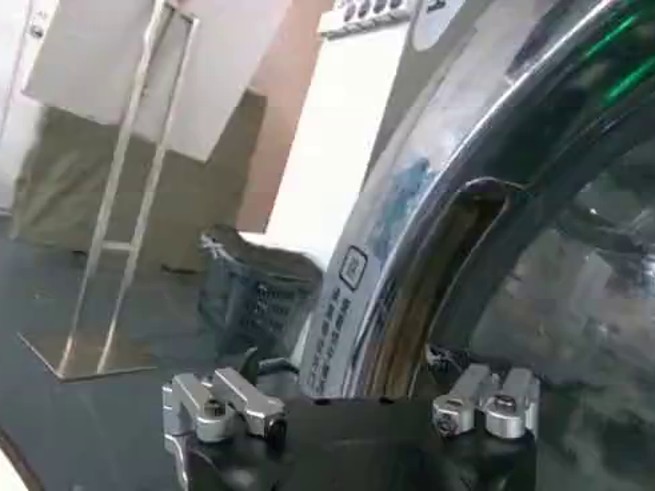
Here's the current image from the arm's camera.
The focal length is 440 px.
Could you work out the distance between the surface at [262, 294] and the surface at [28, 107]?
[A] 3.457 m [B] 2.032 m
B
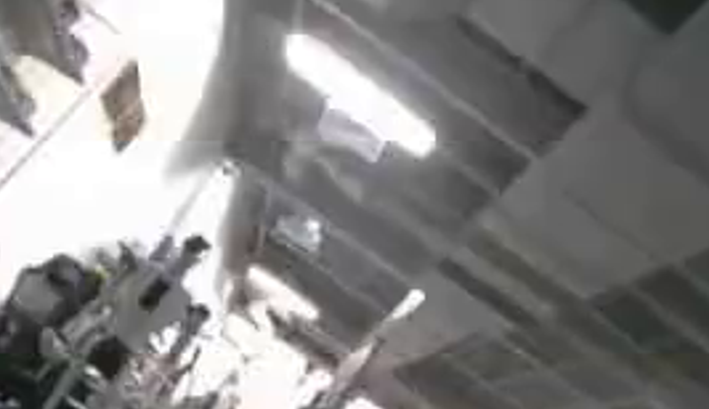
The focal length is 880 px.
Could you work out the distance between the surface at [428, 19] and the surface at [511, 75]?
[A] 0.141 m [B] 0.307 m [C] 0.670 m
C
